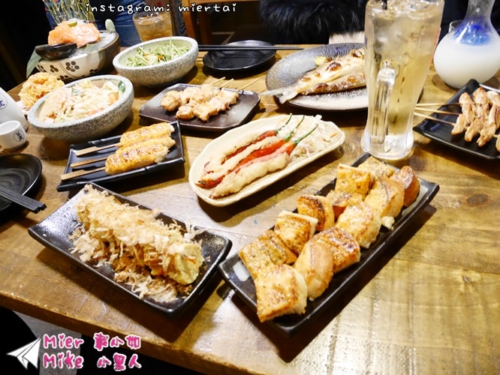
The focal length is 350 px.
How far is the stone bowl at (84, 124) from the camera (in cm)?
61.7
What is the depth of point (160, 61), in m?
0.72
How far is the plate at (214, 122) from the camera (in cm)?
61.8
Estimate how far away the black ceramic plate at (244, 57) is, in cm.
77.4
